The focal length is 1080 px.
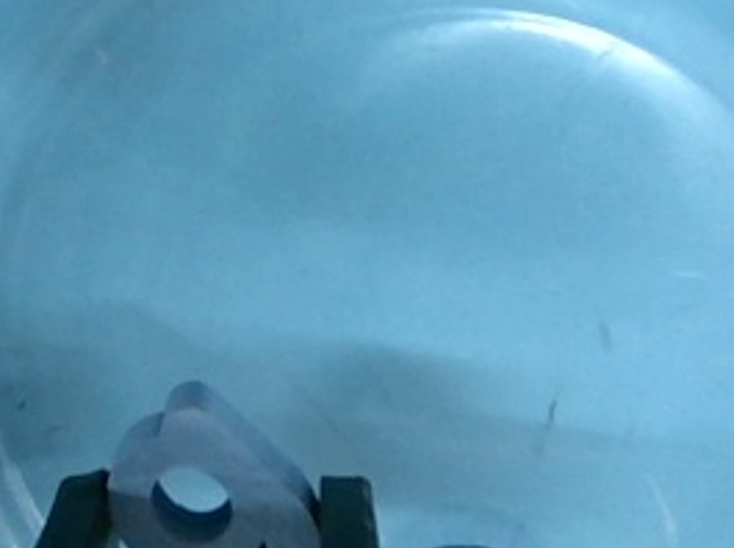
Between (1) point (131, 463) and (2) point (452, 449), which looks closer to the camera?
(1) point (131, 463)

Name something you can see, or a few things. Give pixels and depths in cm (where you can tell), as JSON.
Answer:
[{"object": "blue letter", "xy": [220, 510]}, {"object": "blue plate", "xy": [560, 148], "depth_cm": 17.3}]

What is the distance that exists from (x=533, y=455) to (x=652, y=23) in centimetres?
7.6

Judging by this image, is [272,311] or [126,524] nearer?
[126,524]

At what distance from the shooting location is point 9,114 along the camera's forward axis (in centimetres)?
15.9

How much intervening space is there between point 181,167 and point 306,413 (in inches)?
1.92

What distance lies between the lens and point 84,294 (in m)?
0.18

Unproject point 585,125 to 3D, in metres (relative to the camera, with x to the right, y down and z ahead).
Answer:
(0.035, -0.024, 0.172)

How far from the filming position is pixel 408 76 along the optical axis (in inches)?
6.65

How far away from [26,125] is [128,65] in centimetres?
1.9

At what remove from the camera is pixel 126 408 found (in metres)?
0.19

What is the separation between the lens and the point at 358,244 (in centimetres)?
17.9

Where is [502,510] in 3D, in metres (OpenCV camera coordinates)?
(0.023, 0.041, 0.196)

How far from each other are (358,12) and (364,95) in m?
0.01

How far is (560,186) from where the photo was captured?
0.18 m

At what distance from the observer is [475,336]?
18.5 centimetres

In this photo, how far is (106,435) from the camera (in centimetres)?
18.9

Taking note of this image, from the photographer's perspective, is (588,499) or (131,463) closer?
(131,463)
